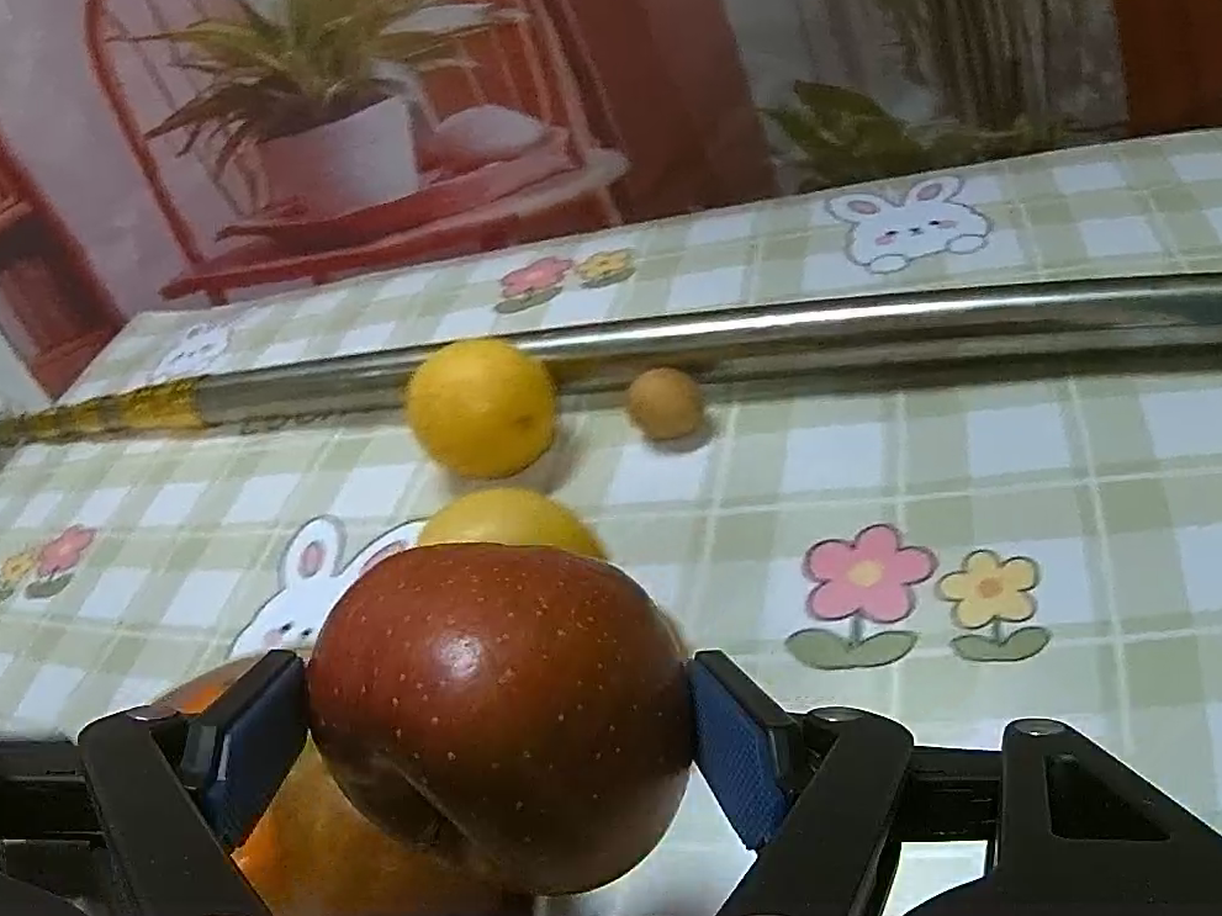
The real width of the red apple at (500, 721) is roughly 2.1 in.
From the image, the width of the small brown ball-like fruit at (666, 403) is estimated at 1.2 in.
Checking the checked tablecloth at (1157, 580) against the long metal pole at (1033, 314), the farther from the camera turns out to be the long metal pole.
Of the two, the red apple at (500, 721) and the small brown ball-like fruit at (666, 403), the one nearest the camera is the red apple.
